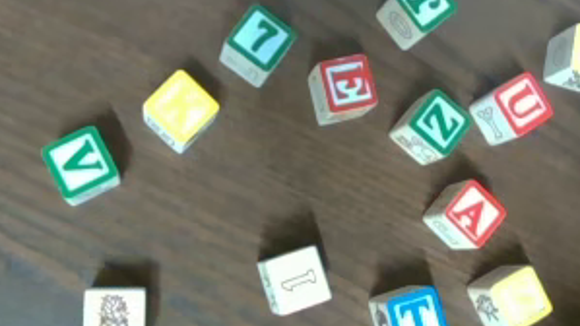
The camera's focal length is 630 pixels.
Prompt: Depth-wise, which is further back, the spot at column 468, row 311 or the spot at column 142, row 317? Answer in a sentence.
Response: Checking the spot at column 468, row 311 against the spot at column 142, row 317, the farther from the camera turns out to be the spot at column 468, row 311.

Prompt: Depth-wise, which is further back, the spot at column 497, row 57 or the spot at column 92, row 107? Answer in a sentence.
Response: Checking the spot at column 497, row 57 against the spot at column 92, row 107, the farther from the camera turns out to be the spot at column 497, row 57.

Prompt: Report the depth value at the spot at column 119, row 63. Answer in a sentence.
Response: The spot at column 119, row 63 appears at a camera distance of 36.4 cm.

Prompt: Give me the depth of the spot at column 140, row 6. Answer in a sentence.
Response: From the lens, the spot at column 140, row 6 is about 37.2 cm away.

Prompt: How far does the spot at column 119, row 63 sit from the spot at column 92, row 107? Answer in a sentence.
Response: The direct distance between the spot at column 92, row 107 and the spot at column 119, row 63 works out to 3.1 cm.

Prompt: Tell me the distance from the viewpoint to the spot at column 579, row 313. Answer in a sentence.
Response: Seen from the camera, the spot at column 579, row 313 lies at a depth of 39.9 cm.

